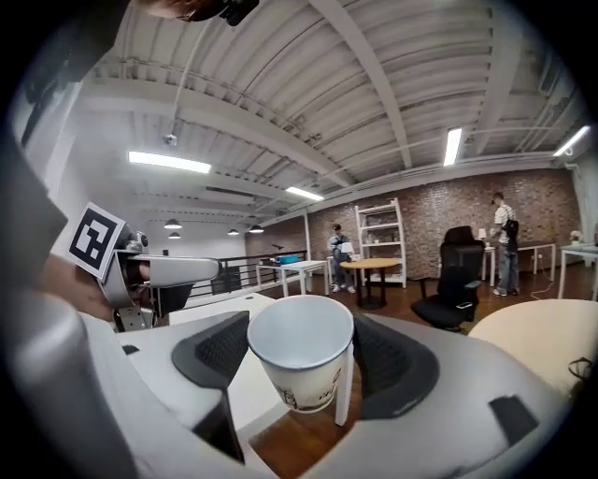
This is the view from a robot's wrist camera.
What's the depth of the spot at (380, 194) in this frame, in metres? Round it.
around 3.5 meters
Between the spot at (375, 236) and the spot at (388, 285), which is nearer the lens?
the spot at (388, 285)
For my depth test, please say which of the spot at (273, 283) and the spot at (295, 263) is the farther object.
the spot at (273, 283)
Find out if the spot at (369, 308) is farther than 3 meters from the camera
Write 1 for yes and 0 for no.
0
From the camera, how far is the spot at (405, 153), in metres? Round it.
around 2.1 meters
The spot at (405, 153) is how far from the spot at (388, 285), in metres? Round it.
around 2.9 meters
